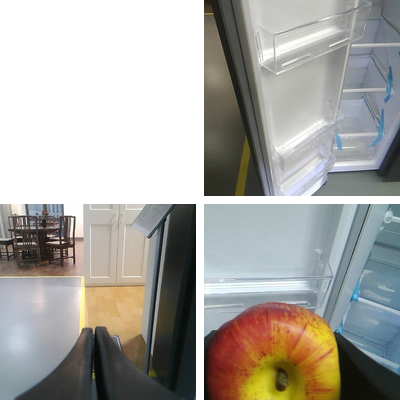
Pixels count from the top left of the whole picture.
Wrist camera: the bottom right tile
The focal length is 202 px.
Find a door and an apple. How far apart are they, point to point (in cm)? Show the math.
Door: at (249, 241), depth ≈ 39.2 cm
Apple: at (274, 347), depth ≈ 8.4 cm
Difference in the image plane ≈ 13.7 cm
Depth difference = 39.2 - 8.4 = 30.8 cm
Distance = √(difference in the image plane² + depth difference²) = √(13.7² + 30.8²) = 33.7 cm
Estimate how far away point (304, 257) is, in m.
0.432
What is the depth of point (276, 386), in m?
0.085
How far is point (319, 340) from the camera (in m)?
0.089
